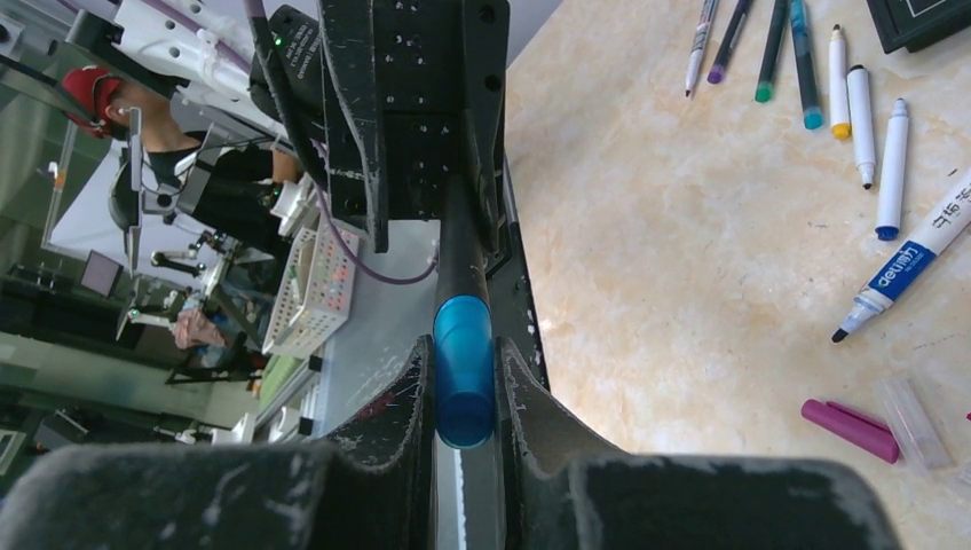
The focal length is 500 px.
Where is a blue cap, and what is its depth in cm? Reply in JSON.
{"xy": [463, 320], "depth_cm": 12.9}
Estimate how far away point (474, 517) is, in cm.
42.5
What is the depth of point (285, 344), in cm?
90.2
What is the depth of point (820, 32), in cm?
33.3
